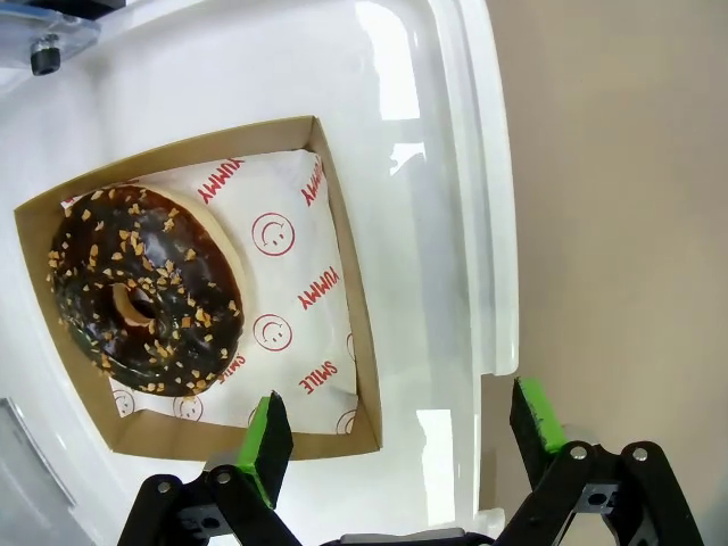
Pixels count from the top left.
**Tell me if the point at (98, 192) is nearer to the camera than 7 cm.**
no

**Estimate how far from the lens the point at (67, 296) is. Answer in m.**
It's 0.139 m away.

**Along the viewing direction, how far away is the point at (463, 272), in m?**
That's 0.151 m.

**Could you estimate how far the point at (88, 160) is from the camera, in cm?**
Approximately 15.3 cm.

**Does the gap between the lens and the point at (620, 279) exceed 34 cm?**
no

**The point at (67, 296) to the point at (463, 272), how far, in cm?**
approx 16.0 cm

